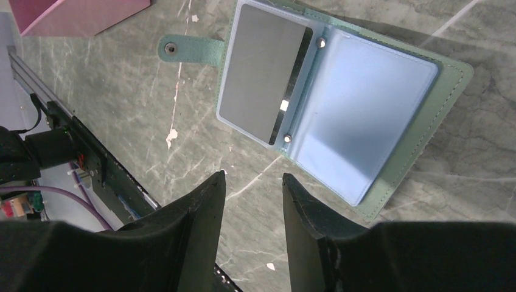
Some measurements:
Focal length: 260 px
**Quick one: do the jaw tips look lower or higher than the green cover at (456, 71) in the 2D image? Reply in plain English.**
In the 2D image, the jaw tips appear lower than the green cover at (456, 71).

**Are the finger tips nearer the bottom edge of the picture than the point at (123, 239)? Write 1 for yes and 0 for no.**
0.

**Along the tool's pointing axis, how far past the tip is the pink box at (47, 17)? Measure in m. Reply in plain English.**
Looking down the gripper's axis, the fingertips are behind the pink box at (47, 17) by 0.159 m.

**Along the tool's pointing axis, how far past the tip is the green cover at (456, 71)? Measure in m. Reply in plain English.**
Looking down the gripper's axis, the fingertips are behind the green cover at (456, 71) by 0.020 m.

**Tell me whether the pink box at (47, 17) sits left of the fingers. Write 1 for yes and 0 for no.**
1

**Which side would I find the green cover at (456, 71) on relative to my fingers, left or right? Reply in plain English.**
With the gripper as reference, the green cover at (456, 71) sits to the right.

